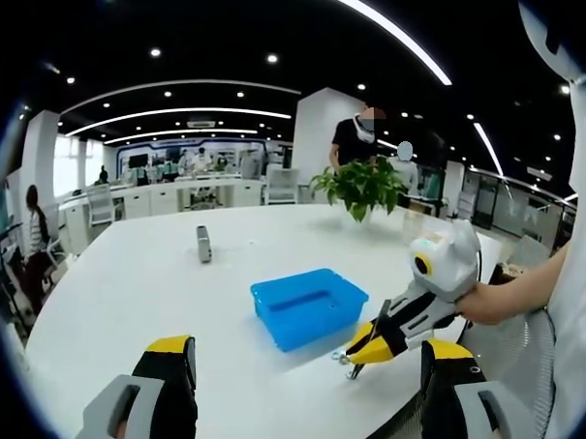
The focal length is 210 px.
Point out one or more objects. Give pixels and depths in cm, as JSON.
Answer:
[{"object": "container", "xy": [308, 302], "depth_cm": 36.1}]

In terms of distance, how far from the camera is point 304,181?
341.8 centimetres

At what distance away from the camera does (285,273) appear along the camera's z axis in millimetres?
474

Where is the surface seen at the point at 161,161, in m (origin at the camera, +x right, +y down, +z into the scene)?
(-3.541, -1.634, 4.515)

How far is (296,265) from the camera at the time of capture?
20.28 inches

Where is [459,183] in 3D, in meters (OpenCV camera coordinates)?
(4.485, -1.162, 4.169)

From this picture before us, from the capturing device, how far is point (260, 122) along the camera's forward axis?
514.5 cm

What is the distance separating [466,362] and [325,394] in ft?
0.648

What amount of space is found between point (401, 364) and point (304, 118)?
3783 mm

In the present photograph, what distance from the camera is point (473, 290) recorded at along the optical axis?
15.1cm

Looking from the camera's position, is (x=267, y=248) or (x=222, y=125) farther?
(x=222, y=125)

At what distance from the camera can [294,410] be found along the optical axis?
15.4cm

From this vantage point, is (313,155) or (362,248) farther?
(313,155)

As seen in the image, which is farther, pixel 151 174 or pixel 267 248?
pixel 151 174

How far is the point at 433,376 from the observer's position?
2.06 inches

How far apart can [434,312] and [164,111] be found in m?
5.296

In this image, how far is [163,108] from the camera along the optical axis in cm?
345.0

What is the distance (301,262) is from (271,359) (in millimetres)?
318
